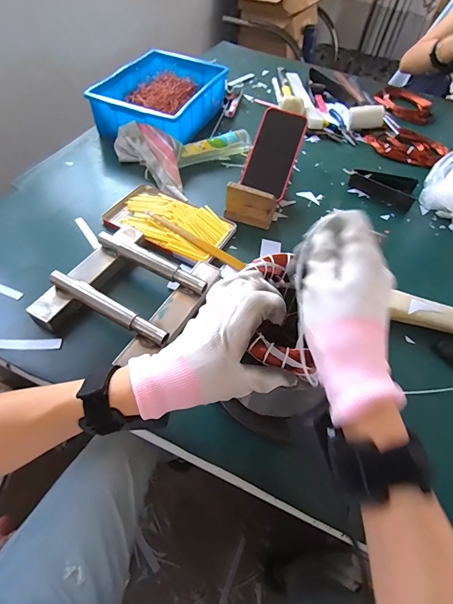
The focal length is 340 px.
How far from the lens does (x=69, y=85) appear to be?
120.0 cm

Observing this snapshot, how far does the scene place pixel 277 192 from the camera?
601 millimetres

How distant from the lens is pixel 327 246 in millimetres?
251

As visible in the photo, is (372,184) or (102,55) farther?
(102,55)

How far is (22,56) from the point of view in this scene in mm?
1021

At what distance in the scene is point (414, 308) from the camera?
0.479m

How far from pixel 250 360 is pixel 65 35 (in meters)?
1.305

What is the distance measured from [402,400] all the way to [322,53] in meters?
2.789

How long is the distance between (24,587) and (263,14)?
2000mm

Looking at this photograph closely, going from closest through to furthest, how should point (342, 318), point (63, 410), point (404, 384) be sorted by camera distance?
point (342, 318) < point (63, 410) < point (404, 384)

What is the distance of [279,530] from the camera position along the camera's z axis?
0.909 meters

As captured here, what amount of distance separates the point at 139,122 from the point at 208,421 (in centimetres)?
56.3

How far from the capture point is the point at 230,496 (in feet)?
3.213

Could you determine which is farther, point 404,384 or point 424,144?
point 424,144

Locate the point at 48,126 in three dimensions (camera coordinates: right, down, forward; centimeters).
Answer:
(-64.9, -64.2, 125.0)

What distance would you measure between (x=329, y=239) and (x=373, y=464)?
0.151 meters

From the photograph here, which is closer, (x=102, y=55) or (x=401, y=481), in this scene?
(x=401, y=481)

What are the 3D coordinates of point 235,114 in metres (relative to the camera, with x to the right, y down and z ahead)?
(0.022, -0.452, 0.825)

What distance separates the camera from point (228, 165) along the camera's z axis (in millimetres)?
713

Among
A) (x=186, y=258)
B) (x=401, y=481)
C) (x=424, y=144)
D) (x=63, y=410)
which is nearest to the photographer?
(x=401, y=481)

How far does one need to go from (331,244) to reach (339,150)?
629 millimetres

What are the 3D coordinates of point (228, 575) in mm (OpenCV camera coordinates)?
(4, 704, 879)

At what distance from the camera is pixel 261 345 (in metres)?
0.303
